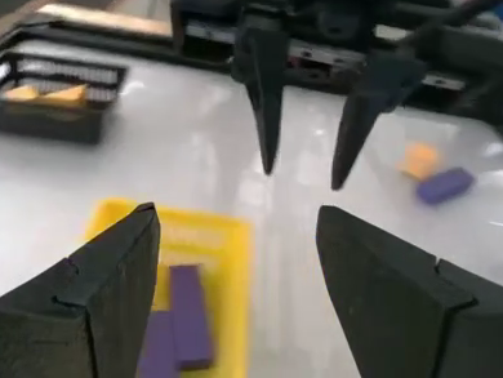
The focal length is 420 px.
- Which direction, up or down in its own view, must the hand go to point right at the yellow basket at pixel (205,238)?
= down
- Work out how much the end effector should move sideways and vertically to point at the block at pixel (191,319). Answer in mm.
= left: 19 / down: 159
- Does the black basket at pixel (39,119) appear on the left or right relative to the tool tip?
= left
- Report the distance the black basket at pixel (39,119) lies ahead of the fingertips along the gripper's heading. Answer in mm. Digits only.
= 356
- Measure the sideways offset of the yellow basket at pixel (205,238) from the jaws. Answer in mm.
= left: 8
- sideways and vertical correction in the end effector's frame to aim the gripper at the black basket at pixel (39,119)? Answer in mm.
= left: 196 / down: 72
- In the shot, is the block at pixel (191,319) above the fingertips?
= no
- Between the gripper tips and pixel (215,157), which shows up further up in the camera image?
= pixel (215,157)
